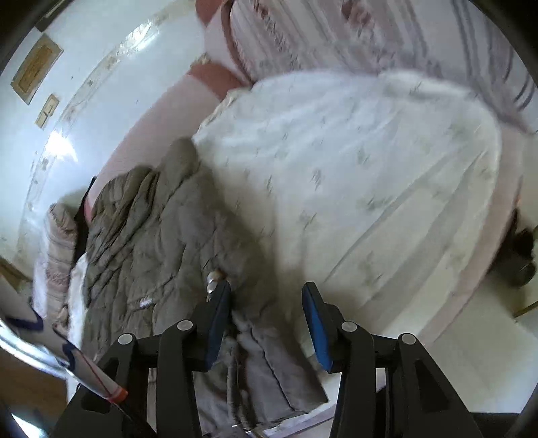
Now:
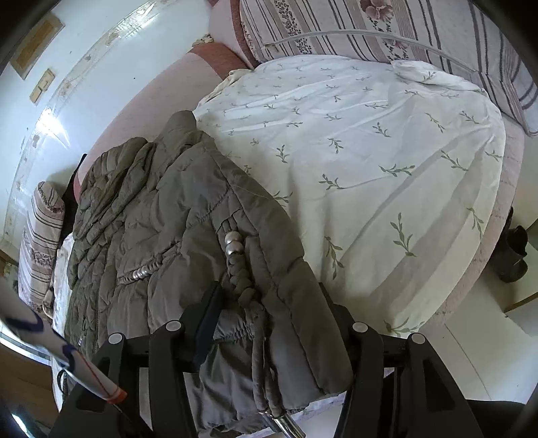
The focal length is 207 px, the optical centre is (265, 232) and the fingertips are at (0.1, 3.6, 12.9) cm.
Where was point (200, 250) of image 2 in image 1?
[188, 287]
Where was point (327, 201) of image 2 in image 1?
[303, 241]
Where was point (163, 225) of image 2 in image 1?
[164, 258]
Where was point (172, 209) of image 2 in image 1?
[171, 243]
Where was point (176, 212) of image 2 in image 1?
[174, 246]
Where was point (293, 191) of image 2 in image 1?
[274, 229]
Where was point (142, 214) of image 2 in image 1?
[147, 244]
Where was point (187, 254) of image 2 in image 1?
[182, 291]
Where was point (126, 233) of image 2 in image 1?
[134, 262]
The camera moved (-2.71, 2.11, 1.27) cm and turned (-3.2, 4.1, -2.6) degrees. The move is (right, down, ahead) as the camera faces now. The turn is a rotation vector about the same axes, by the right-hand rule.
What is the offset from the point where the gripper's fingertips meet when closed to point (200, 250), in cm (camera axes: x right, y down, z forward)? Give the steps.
Match in image 1: (188, 287)
Lens distortion: too large to triangulate
Estimated depth ≈ 13.6 cm
Right of the camera ≈ -4.4 cm
Down from the camera ≈ 1.3 cm
From the fingertips = (right, down, depth) − fingertips = (-4.4, 1.3, 13.6) − (0.1, 3.6, 12.9) = (-4.5, -2.3, 0.7) cm
Between the fingers? no
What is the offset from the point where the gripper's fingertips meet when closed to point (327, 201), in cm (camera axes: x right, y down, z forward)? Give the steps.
Match in image 1: (303, 241)
Lens distortion: small
Corrected for the turn = (303, 241) rotated by (3.2, -4.1, 2.6) degrees = (288, 231)
Parallax in x = 288 − 327 = -39 px
Pixels from centre = 288 − 265 = 23 px
Depth = (focal length × move right − pixels from centre × move ahead) ÷ parallax = (207 × (-2.71) − 23 × 1.27) ÷ (-39) = (-560.97 − 29.21) ÷ (-39) = -590.18 ÷ (-39) = 15.1 cm
Right of the camera ≈ 4.7 cm
Down from the camera ≈ -2.3 cm
From the fingertips = (right, down, depth) − fingertips = (4.7, -2.3, 15.1) − (0.1, 3.6, 12.9) = (4.6, -5.9, 2.2) cm
Between the fingers? no
